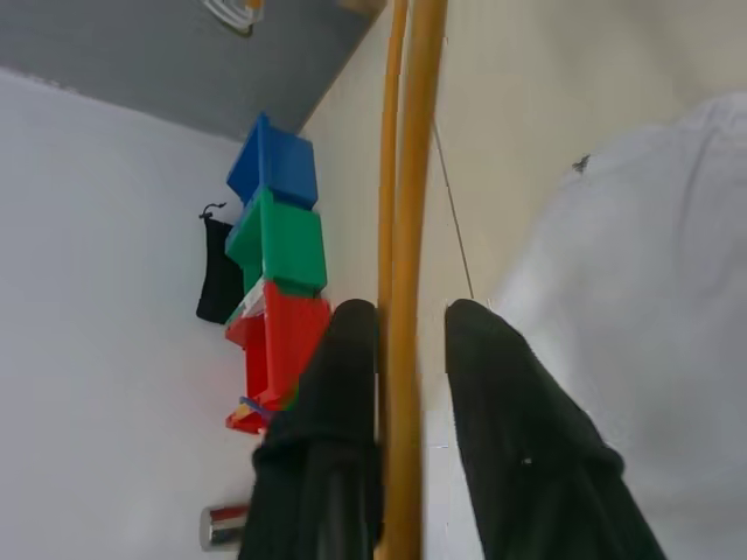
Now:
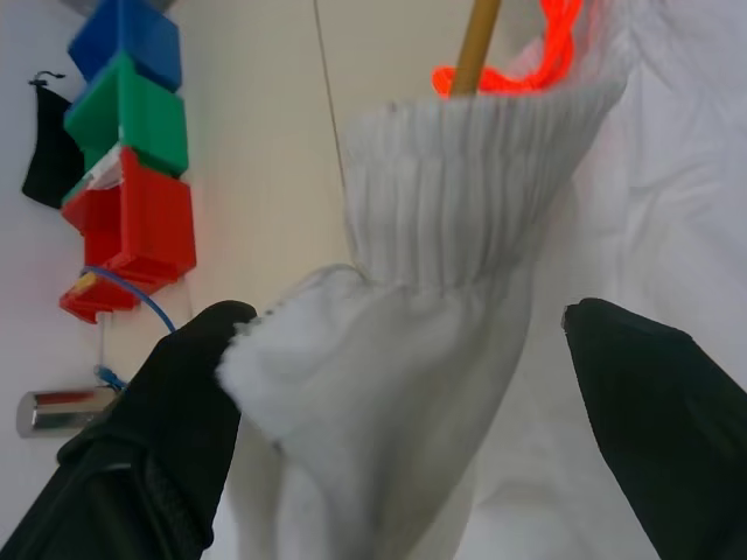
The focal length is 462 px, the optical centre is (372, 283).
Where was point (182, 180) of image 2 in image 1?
[322, 296]
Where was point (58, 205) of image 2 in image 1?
[224, 325]
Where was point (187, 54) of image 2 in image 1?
[319, 170]
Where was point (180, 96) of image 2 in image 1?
[316, 211]
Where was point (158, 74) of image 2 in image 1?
[295, 195]
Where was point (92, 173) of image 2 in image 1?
[245, 302]
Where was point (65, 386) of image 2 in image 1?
[236, 497]
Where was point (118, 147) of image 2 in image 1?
[262, 281]
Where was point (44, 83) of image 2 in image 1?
[210, 214]
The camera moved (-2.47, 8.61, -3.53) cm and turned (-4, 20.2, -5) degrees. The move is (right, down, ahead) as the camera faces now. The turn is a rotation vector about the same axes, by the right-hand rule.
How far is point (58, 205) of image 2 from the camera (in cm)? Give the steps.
Same point in image 1: (224, 325)
Lens distortion: small
Corrected for the turn = (224, 325) rotated by (4, -20.2, 5) degrees = (10, 274)
Shift in y = 274 − 205 = 69 px
Pixels from centre = 274 − 283 = -9 px
Depth = (focal length × move down − pixels from centre × move ahead) ÷ shift = (462 × 8.61 − (-9) × (-3.53)) ÷ 69 = (3977.82 − 31.77) ÷ 69 = 3946.05 ÷ 69 = 57.2 cm
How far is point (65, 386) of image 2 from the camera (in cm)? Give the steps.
Same point in image 1: (236, 497)
Lens distortion: small
Corrected for the turn = (236, 497) rotated by (4, -20.2, 5) degrees = (16, 474)
Shift in y = 474 − 386 = 88 px
Pixels from centre = 474 − 283 = 191 px
Depth = (focal length × move down − pixels from centre × move ahead) ÷ shift = (462 × 8.61 − 191 × (-3.53)) ÷ 88 = (3977.82 − (-674.23)) ÷ 88 = 4652.05 ÷ 88 = 52.9 cm
